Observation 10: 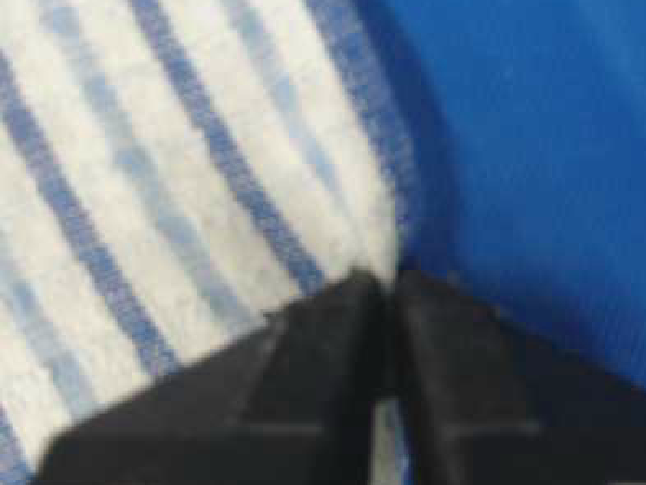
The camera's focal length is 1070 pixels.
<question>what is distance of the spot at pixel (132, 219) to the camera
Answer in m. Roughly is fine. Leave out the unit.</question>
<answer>0.17</answer>
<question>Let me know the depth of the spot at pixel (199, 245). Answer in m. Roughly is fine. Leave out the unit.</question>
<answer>0.17</answer>
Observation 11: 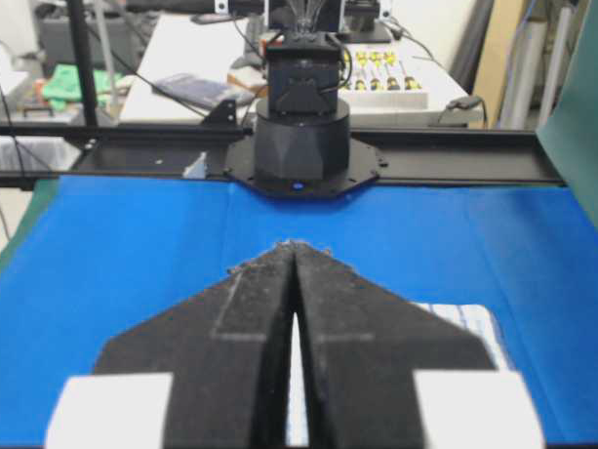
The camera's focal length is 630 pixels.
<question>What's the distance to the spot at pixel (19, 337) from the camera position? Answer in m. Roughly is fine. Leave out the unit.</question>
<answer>0.56</answer>
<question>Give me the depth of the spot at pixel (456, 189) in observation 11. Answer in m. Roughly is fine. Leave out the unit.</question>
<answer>0.80</answer>
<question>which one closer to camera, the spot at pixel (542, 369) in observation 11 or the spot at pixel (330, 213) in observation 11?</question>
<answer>spot at pixel (542, 369) in observation 11</answer>
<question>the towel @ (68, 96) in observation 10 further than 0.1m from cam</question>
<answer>yes</answer>
